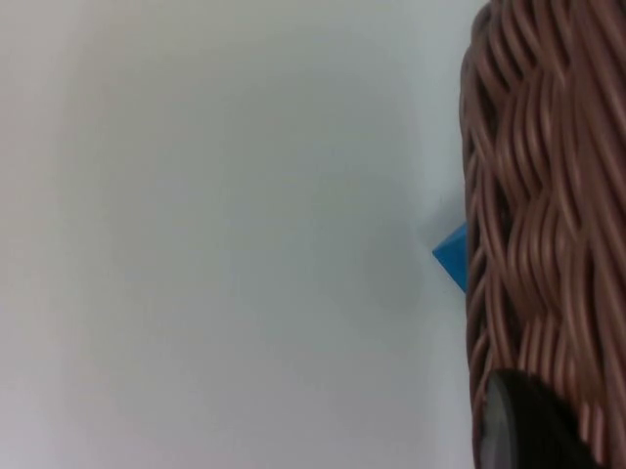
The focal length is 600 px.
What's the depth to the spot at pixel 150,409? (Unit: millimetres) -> roughly 344 millimetres
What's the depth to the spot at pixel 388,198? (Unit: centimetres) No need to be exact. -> roughly 42 centimetres
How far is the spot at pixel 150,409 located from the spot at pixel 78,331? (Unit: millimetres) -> roughly 60 millimetres
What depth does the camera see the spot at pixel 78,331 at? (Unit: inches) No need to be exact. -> roughly 14 inches
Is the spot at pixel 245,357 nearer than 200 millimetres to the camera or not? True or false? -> false
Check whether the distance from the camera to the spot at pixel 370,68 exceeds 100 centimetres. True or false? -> false
